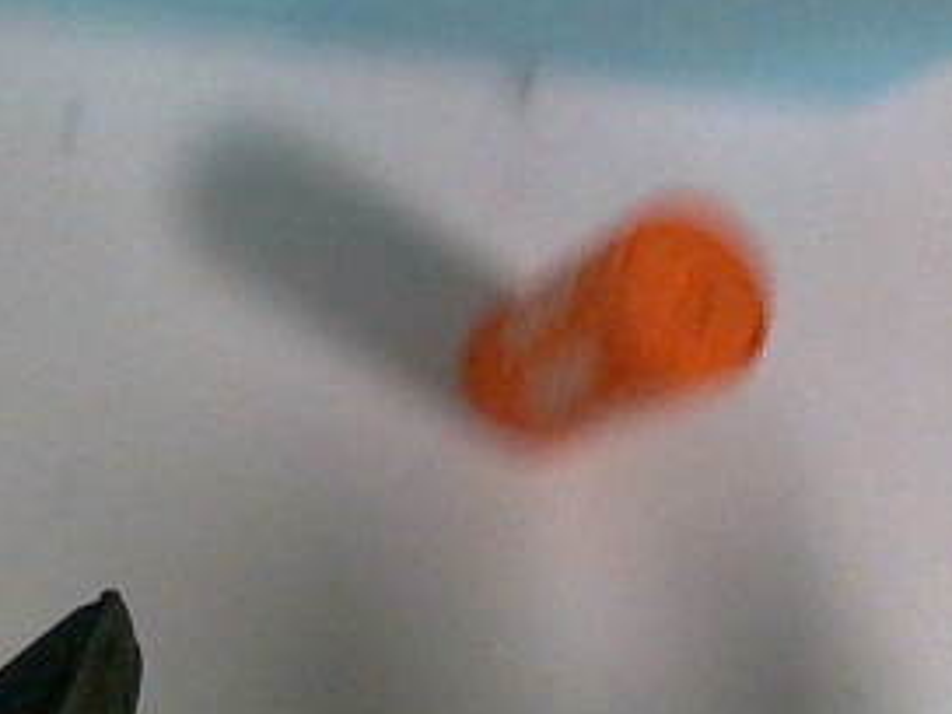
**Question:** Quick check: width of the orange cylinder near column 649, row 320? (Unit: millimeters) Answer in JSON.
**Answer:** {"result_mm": 39}

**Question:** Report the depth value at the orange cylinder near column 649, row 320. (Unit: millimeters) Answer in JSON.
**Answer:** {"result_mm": 304}

